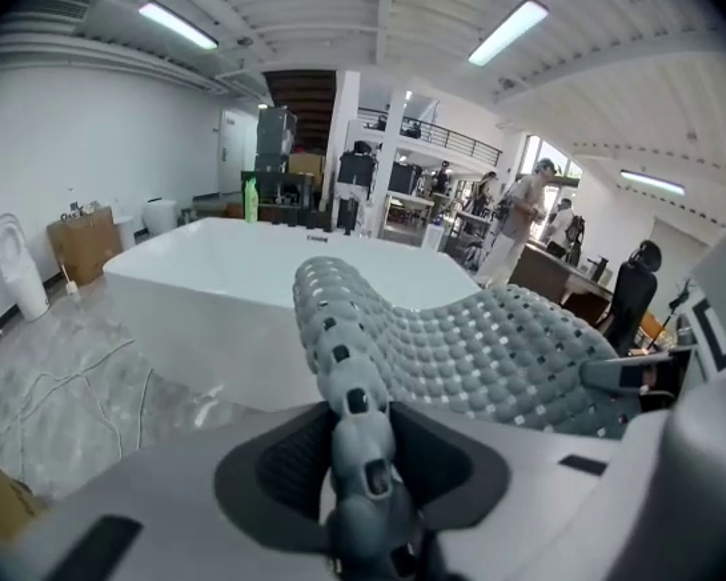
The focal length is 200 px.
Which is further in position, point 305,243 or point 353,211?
point 353,211

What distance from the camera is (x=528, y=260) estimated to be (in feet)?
3.996

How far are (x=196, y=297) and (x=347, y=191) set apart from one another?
8.488ft

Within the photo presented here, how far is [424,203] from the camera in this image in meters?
2.868

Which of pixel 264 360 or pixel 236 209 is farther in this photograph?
pixel 236 209

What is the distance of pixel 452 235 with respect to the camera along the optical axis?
11.151 feet

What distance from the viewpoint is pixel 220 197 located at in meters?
3.721

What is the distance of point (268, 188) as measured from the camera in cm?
289.1

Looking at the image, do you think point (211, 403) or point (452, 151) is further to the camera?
point (452, 151)

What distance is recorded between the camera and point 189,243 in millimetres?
804

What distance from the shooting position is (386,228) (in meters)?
3.211

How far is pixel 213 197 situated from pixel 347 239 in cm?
455.2

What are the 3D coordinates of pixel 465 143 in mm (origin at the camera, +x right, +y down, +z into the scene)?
(3793, -5550, 6163)

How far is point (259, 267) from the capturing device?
34.65 inches

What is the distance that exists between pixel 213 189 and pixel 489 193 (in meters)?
6.061

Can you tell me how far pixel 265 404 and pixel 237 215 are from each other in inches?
141.46

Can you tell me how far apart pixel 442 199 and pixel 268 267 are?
13.759 feet

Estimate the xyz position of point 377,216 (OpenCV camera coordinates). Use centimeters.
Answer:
(23.4, -119.0, 313.4)

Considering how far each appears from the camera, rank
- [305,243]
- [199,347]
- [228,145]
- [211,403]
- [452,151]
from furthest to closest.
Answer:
[452,151]
[228,145]
[305,243]
[211,403]
[199,347]

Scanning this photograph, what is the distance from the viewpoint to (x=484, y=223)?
299.4 cm

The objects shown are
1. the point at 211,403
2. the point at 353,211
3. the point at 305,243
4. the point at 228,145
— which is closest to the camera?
the point at 211,403

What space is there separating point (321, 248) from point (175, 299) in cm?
67.2

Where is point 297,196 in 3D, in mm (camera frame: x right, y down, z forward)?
(-1096, -1603, 3171)
